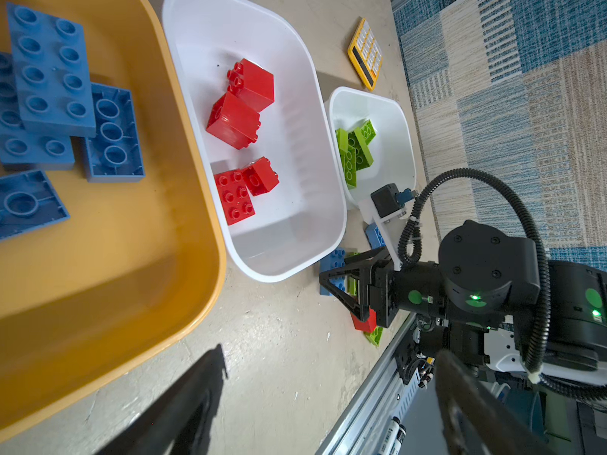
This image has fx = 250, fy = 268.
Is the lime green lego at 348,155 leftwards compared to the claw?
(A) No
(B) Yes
A
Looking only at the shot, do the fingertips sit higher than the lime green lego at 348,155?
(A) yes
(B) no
B
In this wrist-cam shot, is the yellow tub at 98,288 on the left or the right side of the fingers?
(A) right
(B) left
B
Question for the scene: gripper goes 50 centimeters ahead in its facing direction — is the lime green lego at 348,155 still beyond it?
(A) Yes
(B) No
B
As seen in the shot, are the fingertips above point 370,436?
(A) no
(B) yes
B
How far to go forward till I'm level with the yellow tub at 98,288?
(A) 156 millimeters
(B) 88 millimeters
B
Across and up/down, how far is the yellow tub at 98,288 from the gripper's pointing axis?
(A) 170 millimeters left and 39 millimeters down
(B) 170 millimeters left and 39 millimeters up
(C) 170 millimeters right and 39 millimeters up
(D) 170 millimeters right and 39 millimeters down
A
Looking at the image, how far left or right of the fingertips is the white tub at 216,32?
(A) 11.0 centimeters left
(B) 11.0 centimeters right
A
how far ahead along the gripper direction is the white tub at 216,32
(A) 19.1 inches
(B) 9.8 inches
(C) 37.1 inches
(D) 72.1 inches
B
